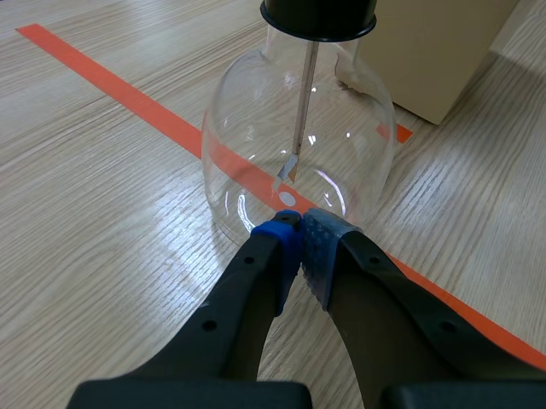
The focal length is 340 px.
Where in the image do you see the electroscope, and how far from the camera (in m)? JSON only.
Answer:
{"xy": [298, 135], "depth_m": 0.132}

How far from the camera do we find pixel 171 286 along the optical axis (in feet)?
0.565

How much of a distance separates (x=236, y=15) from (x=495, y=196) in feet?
0.995

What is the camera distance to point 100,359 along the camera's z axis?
0.490 feet

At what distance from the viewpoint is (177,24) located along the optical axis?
0.333 metres

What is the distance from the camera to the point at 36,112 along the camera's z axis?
241 mm

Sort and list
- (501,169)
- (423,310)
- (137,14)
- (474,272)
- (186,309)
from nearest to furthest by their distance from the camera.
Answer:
(423,310), (186,309), (474,272), (501,169), (137,14)

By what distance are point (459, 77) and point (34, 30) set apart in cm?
36.5

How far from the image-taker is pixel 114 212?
0.196 meters

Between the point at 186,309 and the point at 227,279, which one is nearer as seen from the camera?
the point at 227,279

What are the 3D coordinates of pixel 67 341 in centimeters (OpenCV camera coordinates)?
(-9.6, 6.0, 15.3)

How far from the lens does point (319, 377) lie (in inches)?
6.02

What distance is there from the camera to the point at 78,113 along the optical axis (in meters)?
0.243

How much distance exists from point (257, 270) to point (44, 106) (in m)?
0.248

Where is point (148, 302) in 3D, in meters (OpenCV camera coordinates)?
(-0.063, 0.045, 0.166)

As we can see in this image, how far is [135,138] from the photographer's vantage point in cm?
23.3

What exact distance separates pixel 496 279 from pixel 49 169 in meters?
0.279

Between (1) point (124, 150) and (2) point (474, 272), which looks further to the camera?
(1) point (124, 150)
